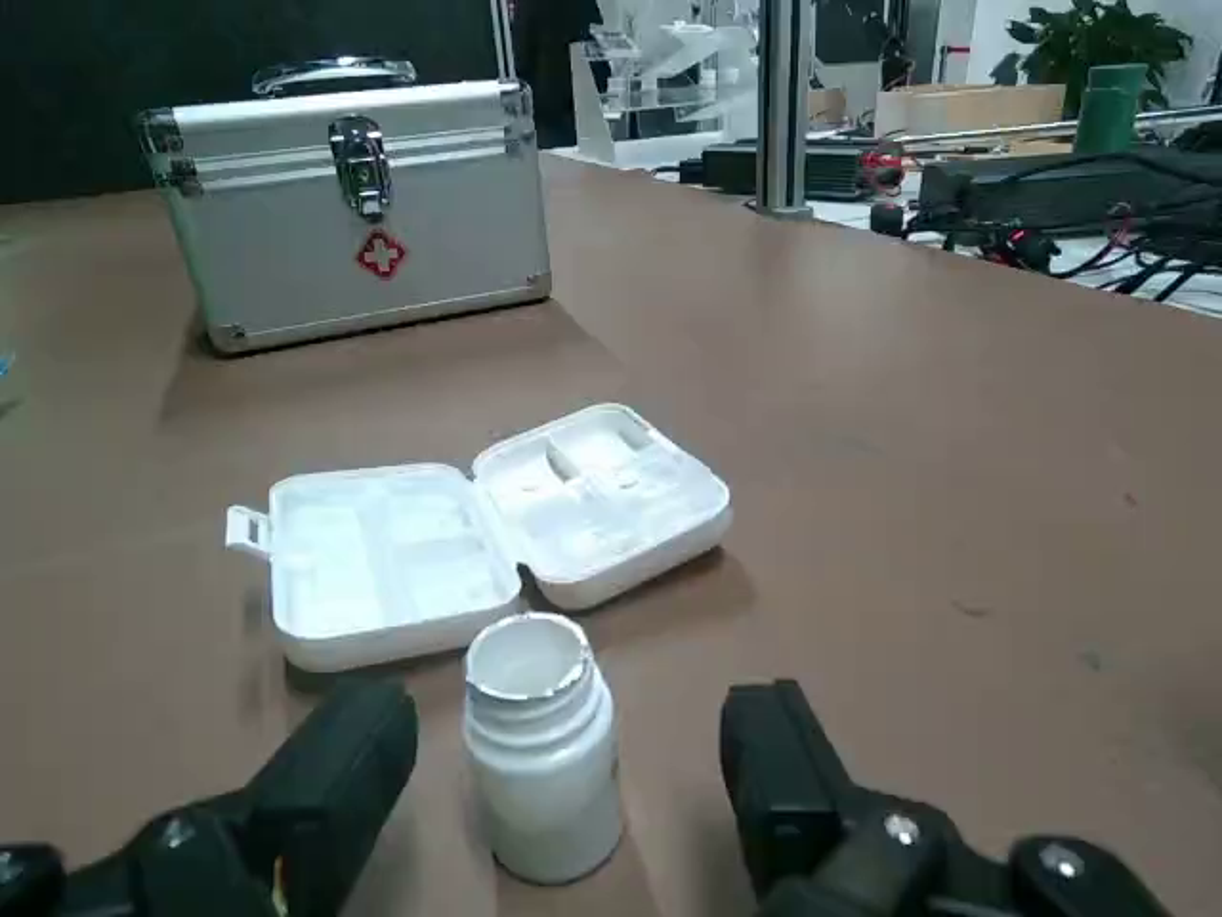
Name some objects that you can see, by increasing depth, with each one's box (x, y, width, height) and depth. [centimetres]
- white plastic bottle: [464, 613, 158, 272], 14.6 cm
- white pill box: [225, 405, 506, 266], 25.2 cm
- silver first aid case: [141, 80, 409, 273], 48.9 cm
- black electronic device: [980, 229, 82, 44], 58.8 cm
- black electronic device: [918, 147, 304, 88], 65.7 cm
- black electronic device: [869, 203, 36, 36], 75.8 cm
- green cup: [1075, 63, 73, 92], 80.7 cm
- black electronic device: [678, 141, 198, 60], 90.1 cm
- cardboard box: [874, 84, 191, 54], 127.8 cm
- cardboard box: [808, 88, 40, 40], 159.2 cm
- green potted plant: [1008, 0, 185, 117], 264.1 cm

